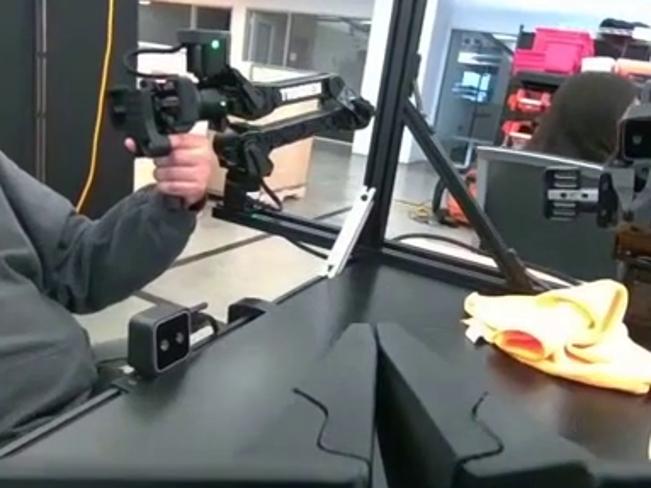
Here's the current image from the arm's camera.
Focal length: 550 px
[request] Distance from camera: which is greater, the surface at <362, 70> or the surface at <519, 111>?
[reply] My answer is the surface at <362, 70>.
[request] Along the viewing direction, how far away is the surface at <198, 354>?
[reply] The camera is 480 mm from the surface at <198, 354>.
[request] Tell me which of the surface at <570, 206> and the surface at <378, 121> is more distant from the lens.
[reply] The surface at <378, 121>, I'd say.
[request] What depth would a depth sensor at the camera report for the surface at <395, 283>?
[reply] It's 735 mm away.
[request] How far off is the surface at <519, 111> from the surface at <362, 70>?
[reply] Roughly 2433 mm in a straight line.
